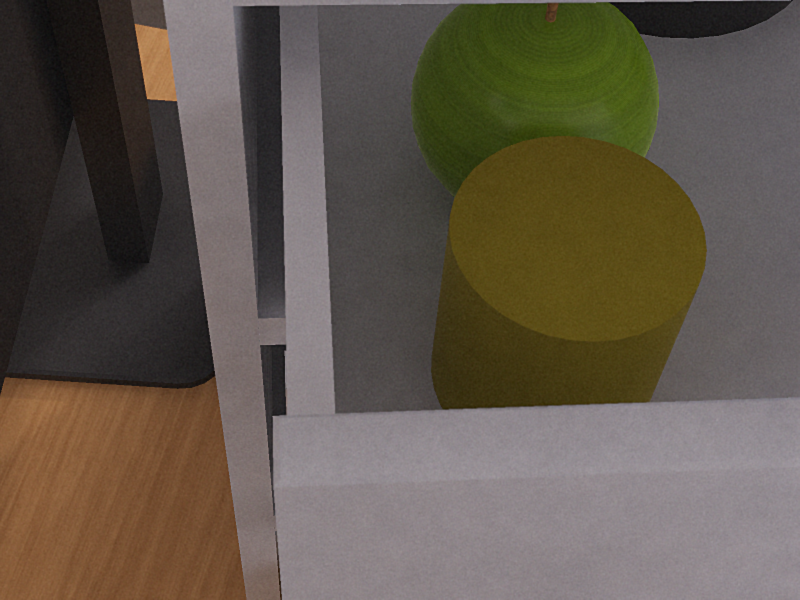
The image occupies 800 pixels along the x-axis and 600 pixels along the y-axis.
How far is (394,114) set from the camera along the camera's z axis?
0.364m

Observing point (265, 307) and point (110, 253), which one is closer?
point (265, 307)

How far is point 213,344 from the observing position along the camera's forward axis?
1.094 feet

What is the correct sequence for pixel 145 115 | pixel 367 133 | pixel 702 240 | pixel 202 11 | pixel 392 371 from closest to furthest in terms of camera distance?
pixel 202 11 → pixel 702 240 → pixel 392 371 → pixel 367 133 → pixel 145 115

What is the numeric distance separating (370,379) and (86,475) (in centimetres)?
43.2

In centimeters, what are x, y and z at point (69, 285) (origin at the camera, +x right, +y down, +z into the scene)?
(-20.0, -0.9, 76.4)

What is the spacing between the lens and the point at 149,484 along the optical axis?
2.305ft

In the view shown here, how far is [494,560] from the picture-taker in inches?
8.42

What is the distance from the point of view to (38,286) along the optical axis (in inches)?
30.00

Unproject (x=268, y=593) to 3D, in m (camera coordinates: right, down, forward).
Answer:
(-0.050, 0.111, 0.479)

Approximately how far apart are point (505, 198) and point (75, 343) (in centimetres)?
51.4

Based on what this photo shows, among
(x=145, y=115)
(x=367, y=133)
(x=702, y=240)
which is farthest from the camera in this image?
(x=145, y=115)

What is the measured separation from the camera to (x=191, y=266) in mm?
776

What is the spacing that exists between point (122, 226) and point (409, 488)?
58.6cm

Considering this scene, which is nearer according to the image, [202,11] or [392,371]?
[202,11]

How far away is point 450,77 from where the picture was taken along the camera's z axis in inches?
12.07

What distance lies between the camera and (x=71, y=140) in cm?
82.8

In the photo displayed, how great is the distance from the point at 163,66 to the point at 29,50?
0.990ft

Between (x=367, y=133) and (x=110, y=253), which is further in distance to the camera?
(x=110, y=253)

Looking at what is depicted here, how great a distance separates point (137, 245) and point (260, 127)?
41.6 cm

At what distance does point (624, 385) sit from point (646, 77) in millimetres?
82

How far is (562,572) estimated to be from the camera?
0.220m

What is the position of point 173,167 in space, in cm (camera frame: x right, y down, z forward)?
(-14.7, -8.6, 82.0)
